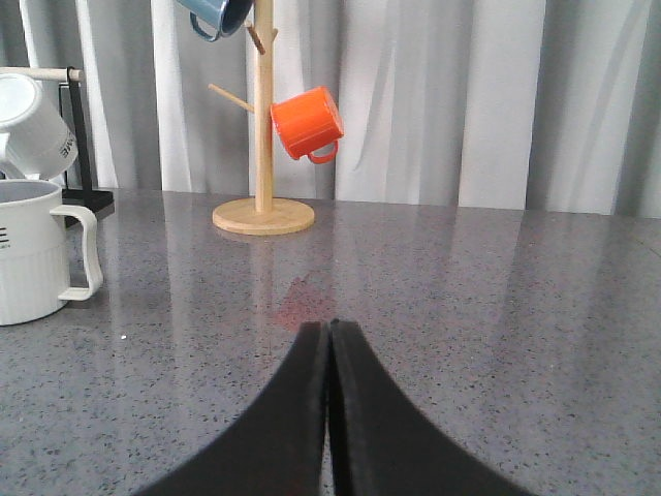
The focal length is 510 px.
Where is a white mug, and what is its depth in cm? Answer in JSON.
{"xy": [35, 279], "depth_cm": 39.6}
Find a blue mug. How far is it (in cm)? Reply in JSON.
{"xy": [219, 20], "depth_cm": 58.4}
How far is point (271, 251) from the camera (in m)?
0.562
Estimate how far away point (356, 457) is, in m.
0.063
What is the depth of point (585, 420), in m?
0.309
